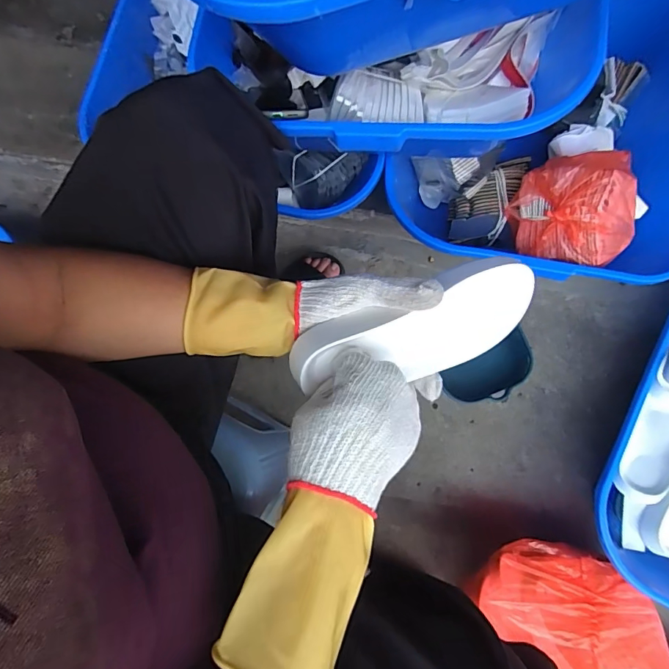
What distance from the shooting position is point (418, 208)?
0.838 m

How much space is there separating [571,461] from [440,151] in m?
0.632

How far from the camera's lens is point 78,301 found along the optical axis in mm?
343

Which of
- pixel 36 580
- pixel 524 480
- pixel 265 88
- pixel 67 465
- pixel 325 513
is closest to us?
pixel 36 580

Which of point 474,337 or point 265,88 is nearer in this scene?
point 474,337

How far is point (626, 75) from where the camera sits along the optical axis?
2.620ft

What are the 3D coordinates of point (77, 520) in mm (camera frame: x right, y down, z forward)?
(-114, 83, 192)

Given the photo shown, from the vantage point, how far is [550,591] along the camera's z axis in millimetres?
656

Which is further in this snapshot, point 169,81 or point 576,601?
point 576,601

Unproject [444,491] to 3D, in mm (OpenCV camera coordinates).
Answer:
(210, 300, 828)

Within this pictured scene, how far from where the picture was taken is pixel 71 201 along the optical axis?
40.5cm

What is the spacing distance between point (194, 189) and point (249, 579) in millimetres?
335

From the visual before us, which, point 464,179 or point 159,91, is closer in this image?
point 159,91

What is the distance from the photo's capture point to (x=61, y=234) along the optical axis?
400 millimetres

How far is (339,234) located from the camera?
3.080 ft

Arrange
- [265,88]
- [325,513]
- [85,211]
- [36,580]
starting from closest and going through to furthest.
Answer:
[36,580] < [325,513] < [85,211] < [265,88]

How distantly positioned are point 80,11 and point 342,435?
1.246 metres

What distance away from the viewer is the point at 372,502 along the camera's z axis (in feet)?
1.057

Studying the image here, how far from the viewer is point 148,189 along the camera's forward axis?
1.348 feet

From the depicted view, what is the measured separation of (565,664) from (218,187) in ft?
2.546

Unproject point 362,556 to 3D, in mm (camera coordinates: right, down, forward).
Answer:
(21, 163, 319)

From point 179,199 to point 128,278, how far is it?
10.1 cm

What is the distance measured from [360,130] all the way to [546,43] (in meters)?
0.328
